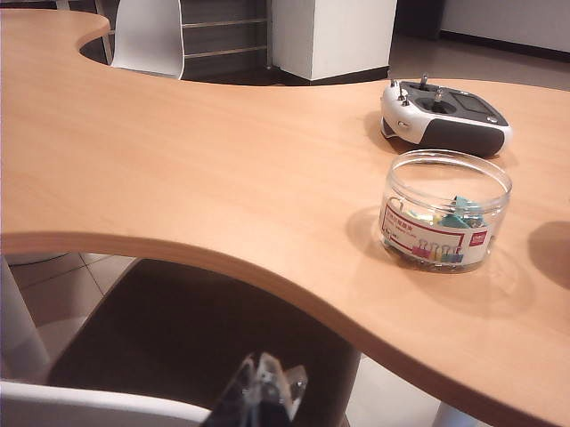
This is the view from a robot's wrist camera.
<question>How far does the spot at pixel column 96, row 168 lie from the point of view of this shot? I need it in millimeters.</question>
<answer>Roughly 479 mm.</answer>
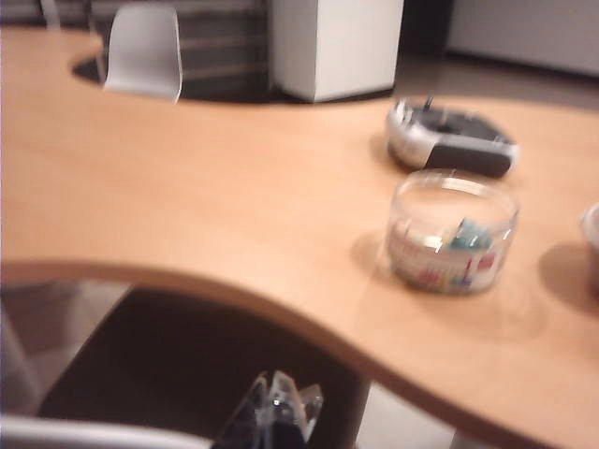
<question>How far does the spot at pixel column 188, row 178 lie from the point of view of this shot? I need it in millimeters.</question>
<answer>Roughly 517 mm.</answer>
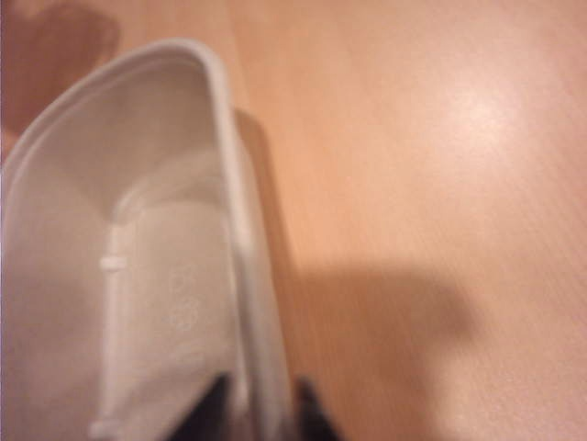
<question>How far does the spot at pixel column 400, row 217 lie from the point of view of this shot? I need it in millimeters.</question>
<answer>Roughly 167 mm.</answer>
